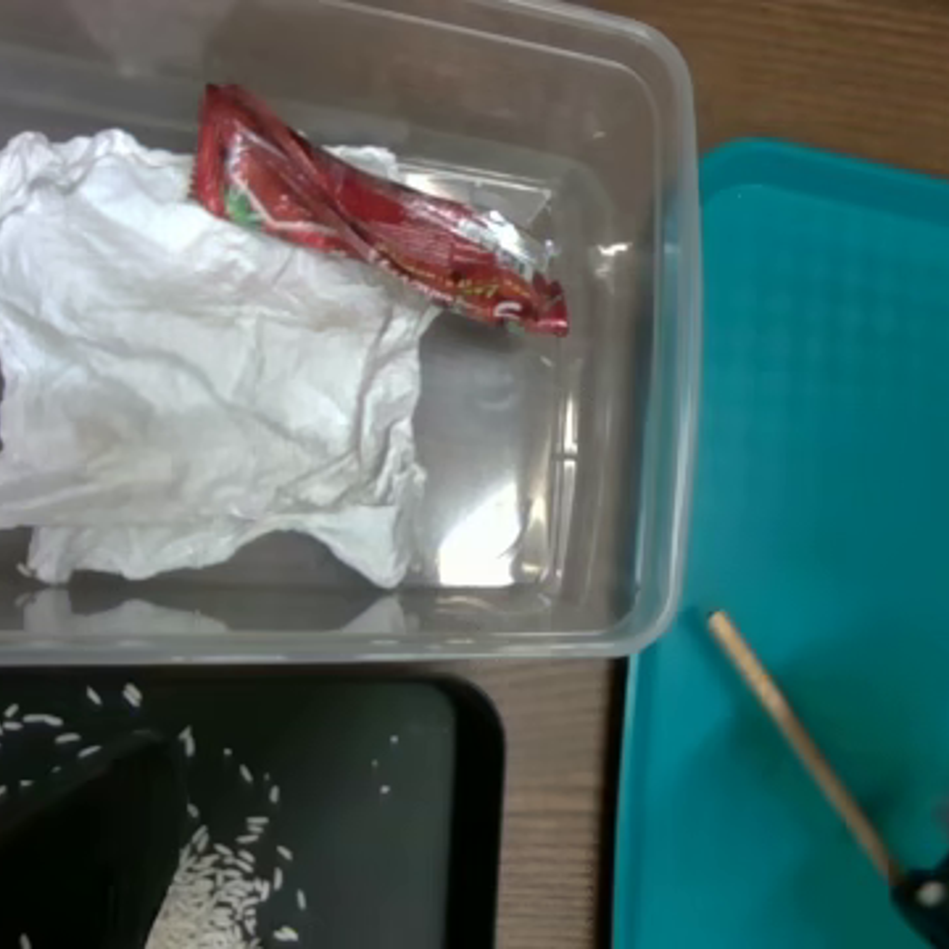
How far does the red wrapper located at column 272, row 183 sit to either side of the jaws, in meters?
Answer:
left: 0.107 m
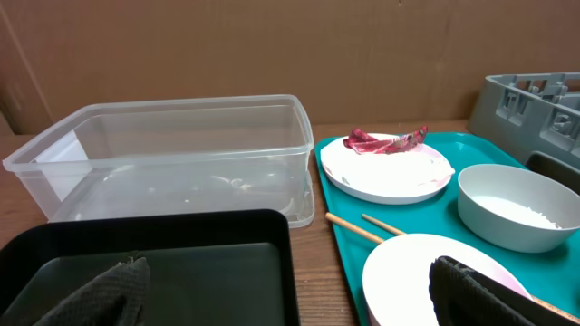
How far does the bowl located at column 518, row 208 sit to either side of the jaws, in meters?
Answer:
right: 0.276 m
